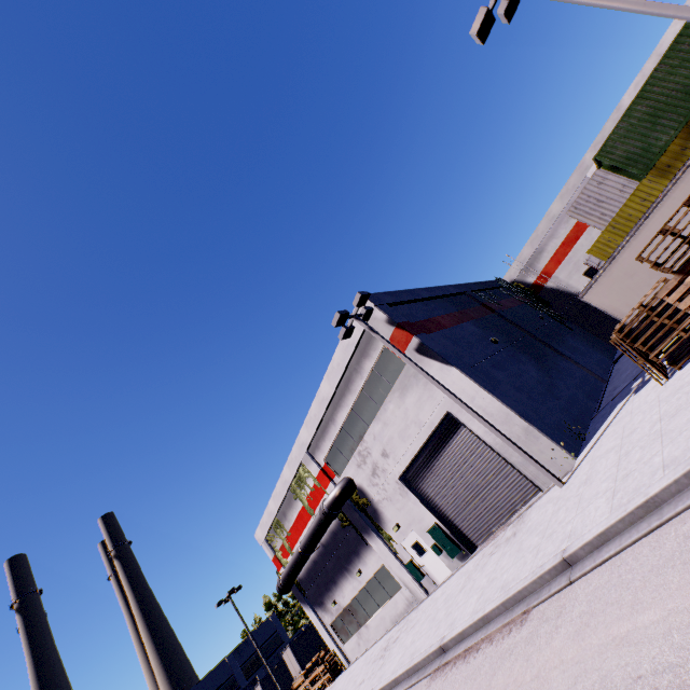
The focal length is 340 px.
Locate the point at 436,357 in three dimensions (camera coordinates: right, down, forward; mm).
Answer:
(3928, 535, 14875)

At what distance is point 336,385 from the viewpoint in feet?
62.6

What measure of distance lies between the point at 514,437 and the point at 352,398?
8.32 meters

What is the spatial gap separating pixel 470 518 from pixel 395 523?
4.36 m

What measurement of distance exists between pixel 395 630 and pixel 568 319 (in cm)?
2704

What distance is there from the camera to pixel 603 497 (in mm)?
7535

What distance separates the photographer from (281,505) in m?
25.3

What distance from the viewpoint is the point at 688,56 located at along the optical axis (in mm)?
16109

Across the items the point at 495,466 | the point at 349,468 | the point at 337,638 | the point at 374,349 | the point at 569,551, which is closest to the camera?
the point at 569,551

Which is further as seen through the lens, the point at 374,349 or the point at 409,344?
the point at 374,349

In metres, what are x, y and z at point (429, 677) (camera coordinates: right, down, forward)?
(2.27, 8.91, 9.24)

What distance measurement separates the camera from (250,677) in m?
50.5

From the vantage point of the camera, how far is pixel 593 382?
778 inches

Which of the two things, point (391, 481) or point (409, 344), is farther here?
point (391, 481)

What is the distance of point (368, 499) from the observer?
19391 millimetres

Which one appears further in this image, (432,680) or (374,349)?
(374,349)

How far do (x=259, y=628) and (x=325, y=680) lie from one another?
4148 centimetres

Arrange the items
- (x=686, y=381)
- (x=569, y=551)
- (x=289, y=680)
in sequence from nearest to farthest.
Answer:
(x=569, y=551)
(x=686, y=381)
(x=289, y=680)

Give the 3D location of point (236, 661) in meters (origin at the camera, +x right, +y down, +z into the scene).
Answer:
(-16.08, 46.95, 51.19)

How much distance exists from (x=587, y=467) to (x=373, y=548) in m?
13.3

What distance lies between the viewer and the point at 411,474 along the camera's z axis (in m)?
17.5

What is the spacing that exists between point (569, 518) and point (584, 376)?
14.6 metres

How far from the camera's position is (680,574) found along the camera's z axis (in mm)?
4402
